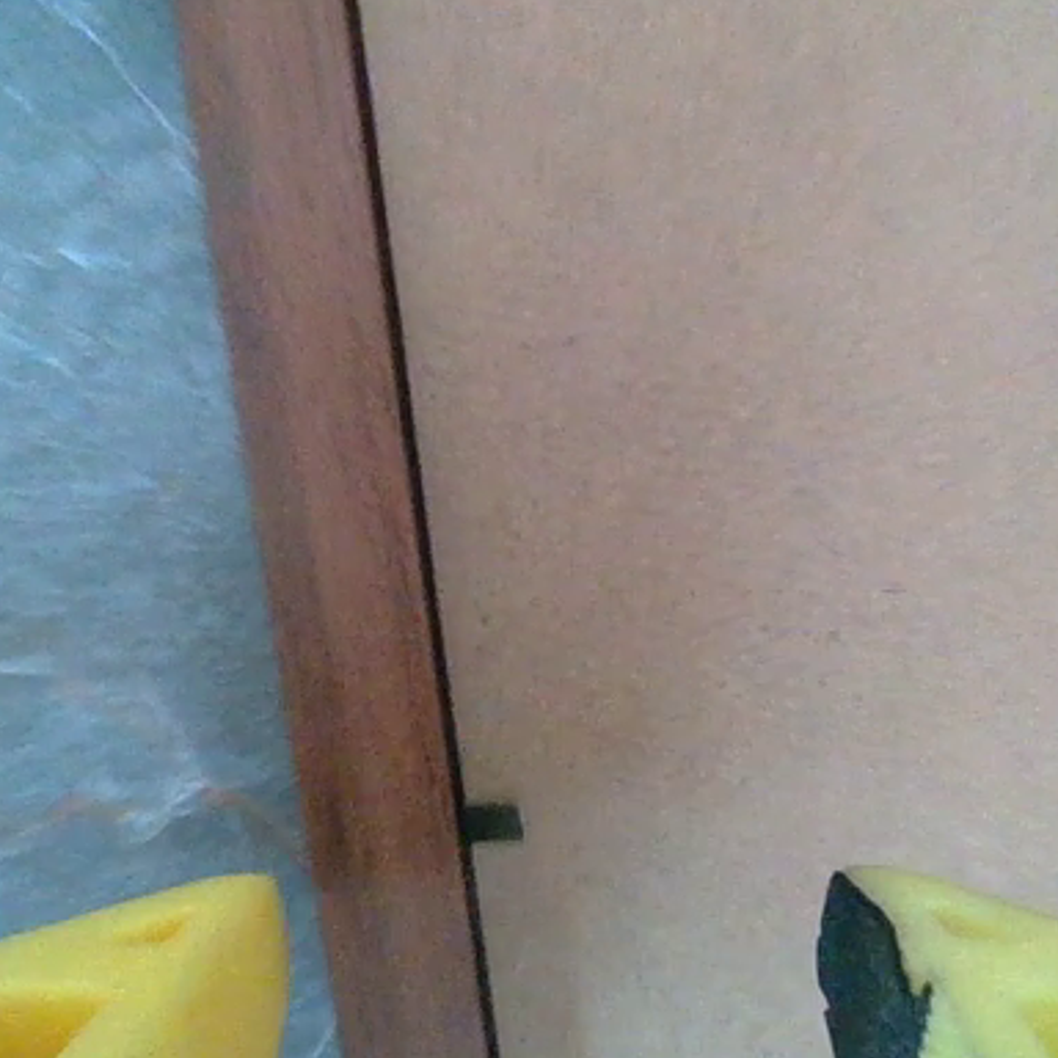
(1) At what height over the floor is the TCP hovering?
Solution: 3.1 cm
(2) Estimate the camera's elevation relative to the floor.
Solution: 11.8 cm
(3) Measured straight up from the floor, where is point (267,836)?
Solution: 0.0 cm
